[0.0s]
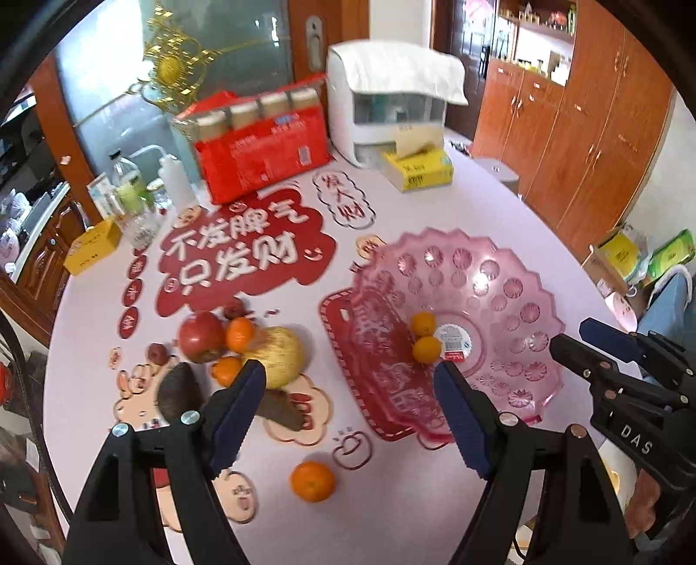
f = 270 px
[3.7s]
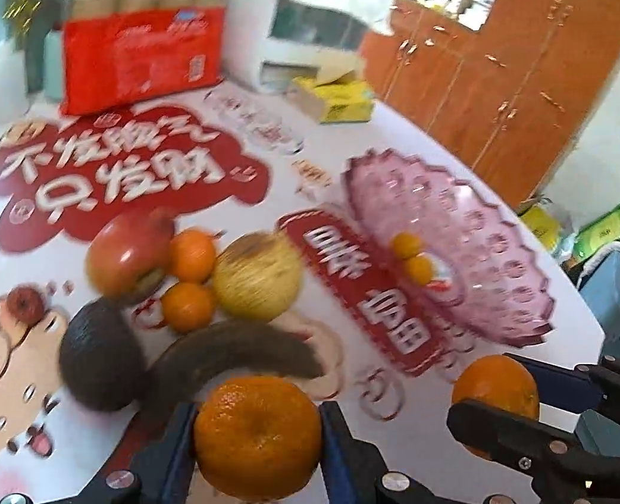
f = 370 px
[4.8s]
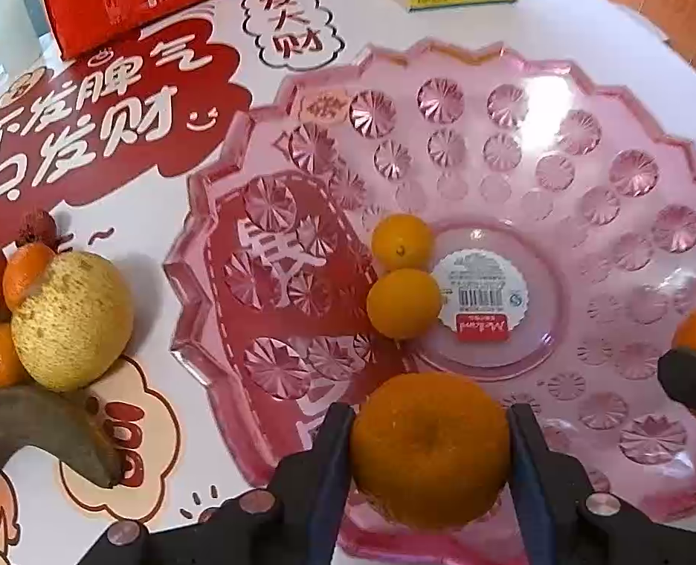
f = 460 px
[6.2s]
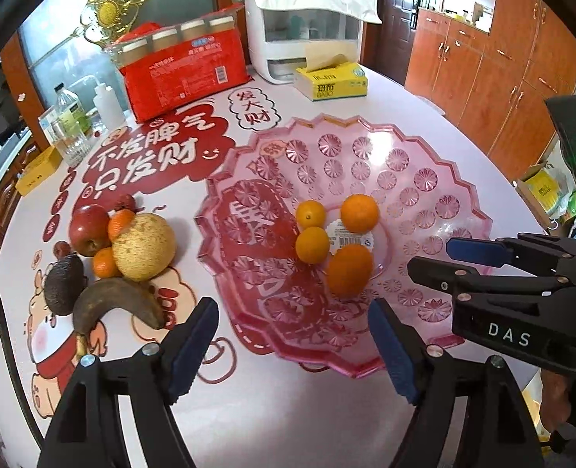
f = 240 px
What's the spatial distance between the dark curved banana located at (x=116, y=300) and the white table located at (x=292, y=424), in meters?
That's roughly 0.201 m.
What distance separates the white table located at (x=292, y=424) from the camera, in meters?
Approximately 0.153 m.
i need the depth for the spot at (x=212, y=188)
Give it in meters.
Approximately 0.203 m.
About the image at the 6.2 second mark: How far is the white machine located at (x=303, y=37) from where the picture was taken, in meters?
That's 0.396 m.
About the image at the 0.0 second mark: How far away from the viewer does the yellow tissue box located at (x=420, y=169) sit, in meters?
Looks like 0.475 m.
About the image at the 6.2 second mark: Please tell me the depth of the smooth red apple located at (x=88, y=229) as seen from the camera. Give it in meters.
Roughly 0.210 m from the viewpoint.
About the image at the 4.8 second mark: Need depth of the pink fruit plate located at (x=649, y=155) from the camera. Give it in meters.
That's 0.212 m.
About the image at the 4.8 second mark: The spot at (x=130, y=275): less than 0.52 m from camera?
yes
